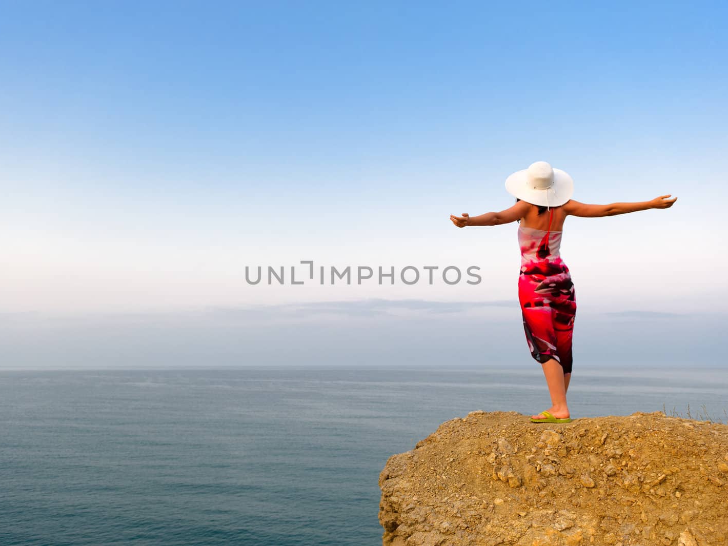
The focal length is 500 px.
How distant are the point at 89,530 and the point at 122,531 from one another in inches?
88.8

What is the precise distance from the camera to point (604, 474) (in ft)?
18.9

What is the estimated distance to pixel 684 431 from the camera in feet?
20.0

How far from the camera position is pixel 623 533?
5064 millimetres

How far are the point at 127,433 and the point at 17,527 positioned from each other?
112 feet

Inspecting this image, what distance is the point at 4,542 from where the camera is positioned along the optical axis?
29.2 meters

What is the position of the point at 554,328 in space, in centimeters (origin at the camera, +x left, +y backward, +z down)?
(-291, -759, 84)

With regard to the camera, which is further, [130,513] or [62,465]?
[62,465]

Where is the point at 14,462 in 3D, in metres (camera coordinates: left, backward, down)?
(34.34, -48.73, 18.63)

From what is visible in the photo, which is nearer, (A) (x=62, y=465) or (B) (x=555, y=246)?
(B) (x=555, y=246)

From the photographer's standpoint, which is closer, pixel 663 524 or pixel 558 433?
pixel 663 524

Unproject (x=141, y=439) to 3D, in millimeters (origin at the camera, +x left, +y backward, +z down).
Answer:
(26974, -60207, 20190)

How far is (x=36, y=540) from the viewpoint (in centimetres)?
2940

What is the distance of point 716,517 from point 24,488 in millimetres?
49593

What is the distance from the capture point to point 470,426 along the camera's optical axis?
7.94 m

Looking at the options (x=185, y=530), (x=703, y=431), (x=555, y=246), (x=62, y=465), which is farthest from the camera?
(x=62, y=465)

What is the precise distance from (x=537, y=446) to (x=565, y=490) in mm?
764

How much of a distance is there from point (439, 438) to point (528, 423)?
4.46 feet

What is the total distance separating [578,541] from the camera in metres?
5.05

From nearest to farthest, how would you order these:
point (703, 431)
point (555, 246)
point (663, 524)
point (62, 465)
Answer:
point (663, 524), point (703, 431), point (555, 246), point (62, 465)

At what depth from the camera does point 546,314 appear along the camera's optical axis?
7.37 meters

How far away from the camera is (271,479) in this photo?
42.2m

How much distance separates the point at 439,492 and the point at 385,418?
231 ft
